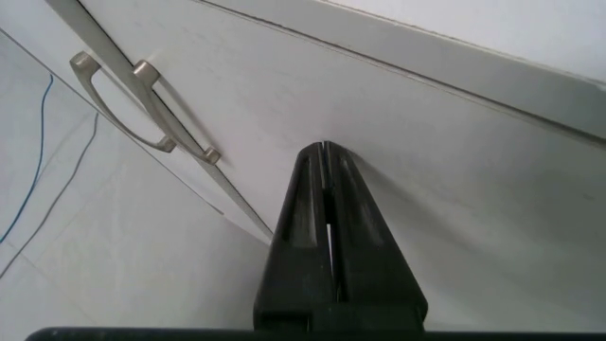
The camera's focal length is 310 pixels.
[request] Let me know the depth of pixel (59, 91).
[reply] I'd say 1224 mm.
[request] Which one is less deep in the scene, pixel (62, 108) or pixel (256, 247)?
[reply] Pixel (256, 247), I think.
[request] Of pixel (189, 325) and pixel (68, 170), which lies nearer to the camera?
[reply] Pixel (189, 325), I think.
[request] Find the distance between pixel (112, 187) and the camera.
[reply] About 979 mm.
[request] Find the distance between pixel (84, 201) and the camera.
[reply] 981 mm, roughly.
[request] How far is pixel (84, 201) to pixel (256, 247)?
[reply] Approximately 600 mm.
